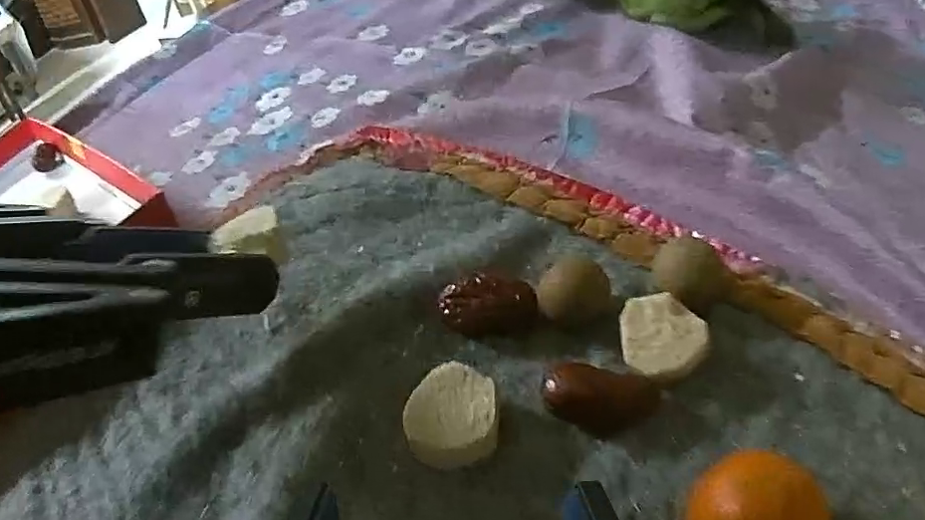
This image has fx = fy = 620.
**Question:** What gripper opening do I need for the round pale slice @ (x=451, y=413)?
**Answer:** ~2.6cm

